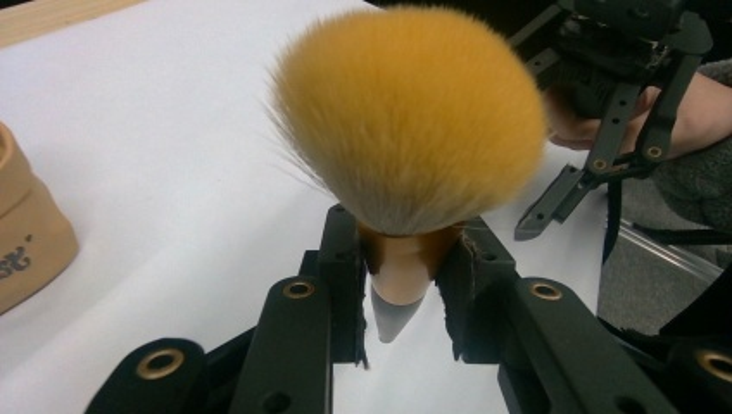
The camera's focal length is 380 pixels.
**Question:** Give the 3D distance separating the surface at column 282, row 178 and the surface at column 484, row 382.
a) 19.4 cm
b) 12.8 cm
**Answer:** a

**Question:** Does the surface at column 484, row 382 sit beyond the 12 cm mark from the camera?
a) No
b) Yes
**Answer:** b

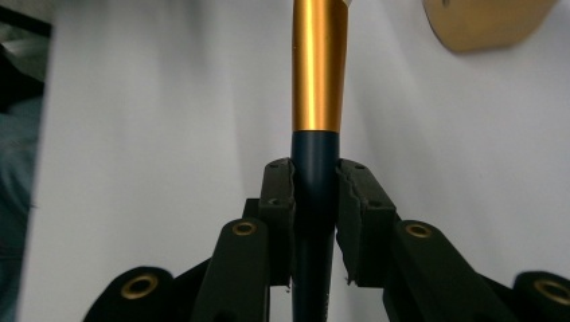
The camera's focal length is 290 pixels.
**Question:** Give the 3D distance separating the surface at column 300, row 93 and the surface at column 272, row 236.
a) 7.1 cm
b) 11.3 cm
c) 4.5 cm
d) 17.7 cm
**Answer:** c

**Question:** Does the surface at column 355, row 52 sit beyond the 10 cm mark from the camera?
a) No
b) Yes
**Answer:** b

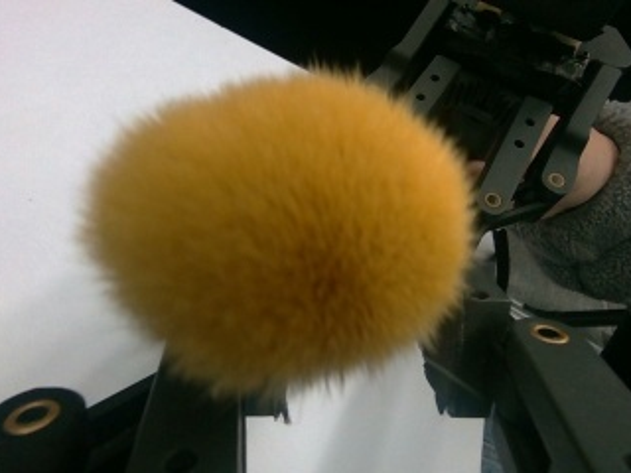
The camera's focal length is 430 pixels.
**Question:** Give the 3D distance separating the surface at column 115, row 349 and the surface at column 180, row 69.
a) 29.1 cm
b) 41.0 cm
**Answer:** a

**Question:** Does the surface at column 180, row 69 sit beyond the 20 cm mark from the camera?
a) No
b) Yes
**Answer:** b

